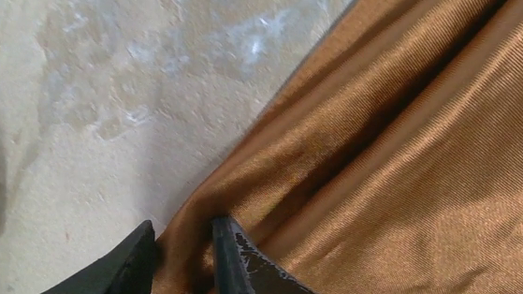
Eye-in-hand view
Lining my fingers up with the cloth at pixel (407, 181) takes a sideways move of three inches to the right.
